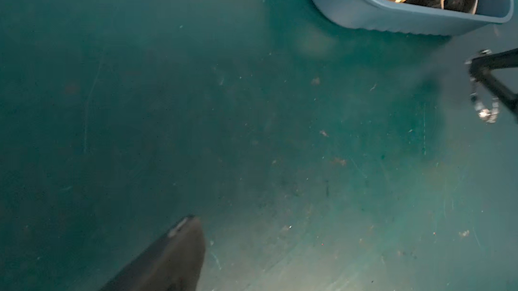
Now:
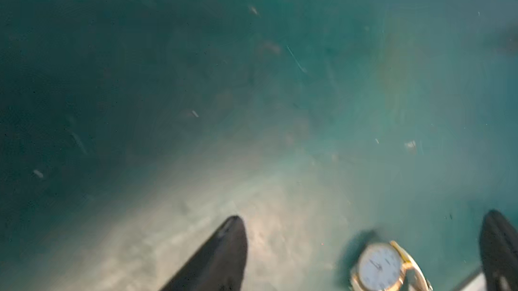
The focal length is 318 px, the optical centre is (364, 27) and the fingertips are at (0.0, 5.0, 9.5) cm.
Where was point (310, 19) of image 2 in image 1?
[365, 132]
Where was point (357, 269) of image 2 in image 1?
out of view
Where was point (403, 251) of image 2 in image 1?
out of view
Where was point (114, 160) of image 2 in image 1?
[240, 274]
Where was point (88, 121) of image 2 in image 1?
[221, 243]
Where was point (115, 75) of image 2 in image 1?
[236, 203]
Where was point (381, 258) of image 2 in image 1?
out of view
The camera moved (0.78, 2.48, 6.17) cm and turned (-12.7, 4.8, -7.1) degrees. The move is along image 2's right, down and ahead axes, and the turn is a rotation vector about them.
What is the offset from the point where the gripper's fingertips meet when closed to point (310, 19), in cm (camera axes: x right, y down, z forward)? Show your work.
Match in image 1: (365, 132)
Lens distortion: small, but non-square pixels can throw off triangulation
Depth by eye ≈ 21.3 cm
Right of the camera = (x − centre x) × depth / focal length = (310 − 364) × 21.3 / 318 = -3.6 cm
Down from the camera = (y − centre y) × depth / focal length = (19 − 27) × 21.3 / 318 = -0.5 cm
Offset = (right, down, depth) − fingertips = (-3.6, -0.5, 21.3) − (0.0, 5.0, 9.5) = (-3.6, -5.5, 11.8) cm
Is that point where the fingertips would close? no
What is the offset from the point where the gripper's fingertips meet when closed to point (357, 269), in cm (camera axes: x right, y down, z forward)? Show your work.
Match in image 1: out of view, so can't triangulate
Depth by eye ≈ 20.7 cm
Right of the camera ≈ -0.5 cm
Down from the camera ≈ 14.8 cm
Offset = (right, down, depth) − fingertips = (-0.5, 14.8, 20.7) − (0.0, 5.0, 9.5) = (-0.5, 9.8, 11.2) cm
Is that point where the fingertips would close? no
